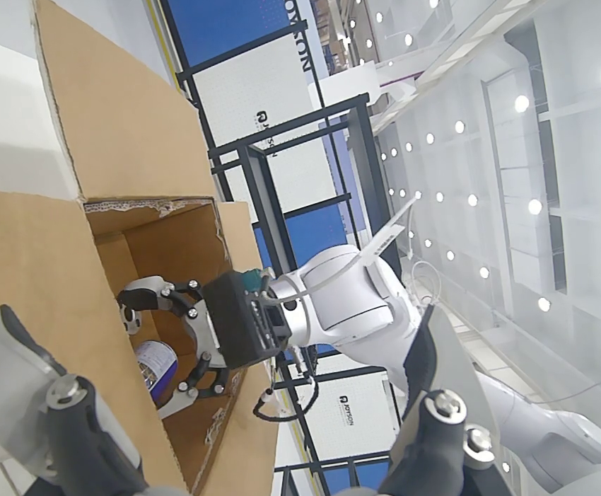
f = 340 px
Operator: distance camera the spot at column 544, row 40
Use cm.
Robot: 432.1 cm
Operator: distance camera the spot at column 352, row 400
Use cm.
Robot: 351.7 cm
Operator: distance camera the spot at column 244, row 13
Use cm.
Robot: 295.7 cm
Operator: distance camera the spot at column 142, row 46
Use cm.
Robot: 244.5 cm
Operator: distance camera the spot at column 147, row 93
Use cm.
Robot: 31.3 cm
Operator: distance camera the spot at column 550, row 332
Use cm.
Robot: 539.0 cm
